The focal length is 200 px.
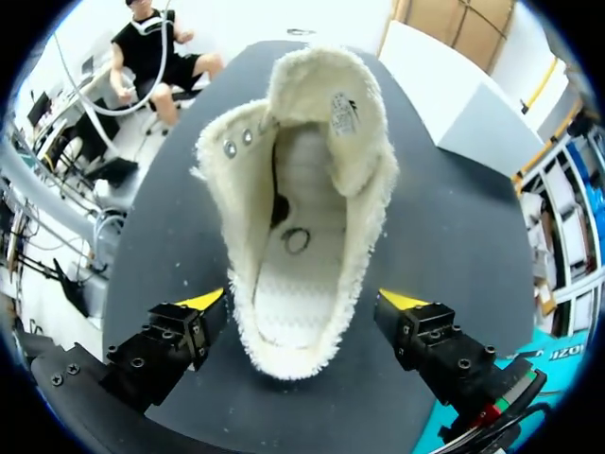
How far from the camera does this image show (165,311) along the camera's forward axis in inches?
2.62

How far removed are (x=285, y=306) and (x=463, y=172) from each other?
31.5 cm

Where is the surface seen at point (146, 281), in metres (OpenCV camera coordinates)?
(-0.145, 0.053, 0.138)

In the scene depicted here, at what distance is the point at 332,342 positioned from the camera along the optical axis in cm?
9.9

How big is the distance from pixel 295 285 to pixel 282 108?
124mm

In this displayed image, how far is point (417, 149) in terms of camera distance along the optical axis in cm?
23.6

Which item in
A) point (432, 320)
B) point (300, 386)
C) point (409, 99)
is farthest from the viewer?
point (409, 99)

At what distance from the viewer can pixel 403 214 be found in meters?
0.191

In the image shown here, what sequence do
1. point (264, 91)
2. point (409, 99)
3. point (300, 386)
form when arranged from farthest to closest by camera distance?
point (409, 99), point (264, 91), point (300, 386)

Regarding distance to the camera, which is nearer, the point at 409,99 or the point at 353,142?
the point at 353,142

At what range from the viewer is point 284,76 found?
8.8 centimetres

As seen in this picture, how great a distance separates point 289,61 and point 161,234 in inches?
7.06

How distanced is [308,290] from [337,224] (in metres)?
0.061

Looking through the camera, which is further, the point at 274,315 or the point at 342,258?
the point at 342,258

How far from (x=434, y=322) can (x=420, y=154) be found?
241mm

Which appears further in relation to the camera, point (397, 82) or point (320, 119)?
point (397, 82)

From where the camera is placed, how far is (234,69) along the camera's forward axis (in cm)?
30.0

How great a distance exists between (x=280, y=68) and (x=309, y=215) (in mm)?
117

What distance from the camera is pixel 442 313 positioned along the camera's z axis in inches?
2.58

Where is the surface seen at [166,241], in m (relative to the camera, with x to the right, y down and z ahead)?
(-0.128, 0.017, 0.157)

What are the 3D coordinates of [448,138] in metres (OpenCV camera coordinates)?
(0.217, -0.128, 0.223)

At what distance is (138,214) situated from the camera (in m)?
0.164

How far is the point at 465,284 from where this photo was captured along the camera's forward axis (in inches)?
6.41
